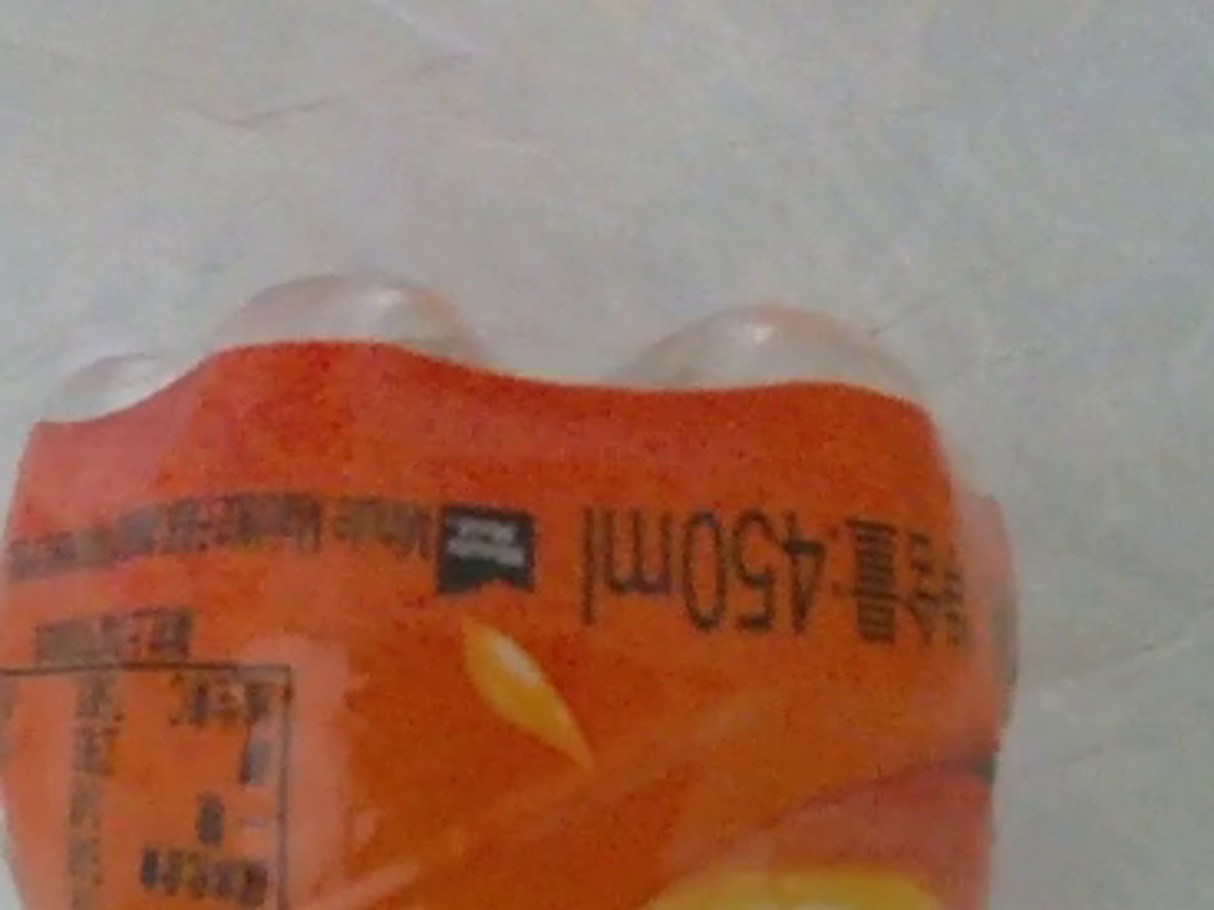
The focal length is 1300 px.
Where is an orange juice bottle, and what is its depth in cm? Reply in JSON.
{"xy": [496, 753], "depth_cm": 6.2}
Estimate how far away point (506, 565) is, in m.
0.063
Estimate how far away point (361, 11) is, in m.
0.190
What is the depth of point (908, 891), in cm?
6.5
